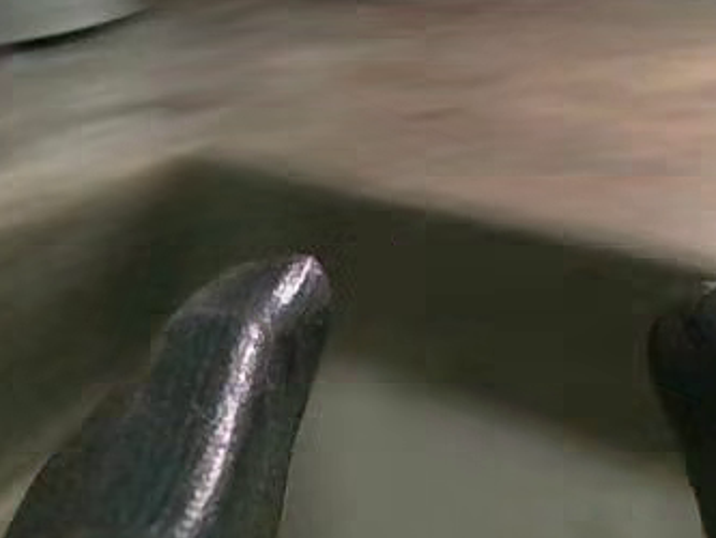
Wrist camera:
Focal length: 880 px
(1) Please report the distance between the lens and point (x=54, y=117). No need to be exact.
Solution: 42cm
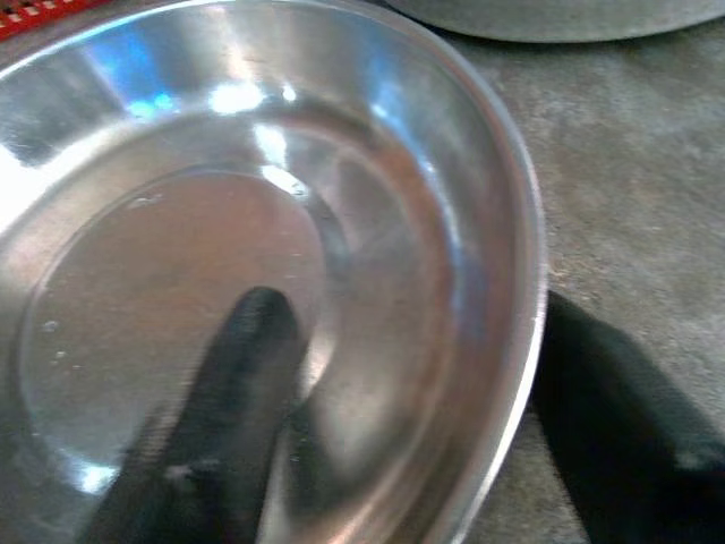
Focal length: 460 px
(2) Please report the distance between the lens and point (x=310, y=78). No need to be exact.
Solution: 14cm
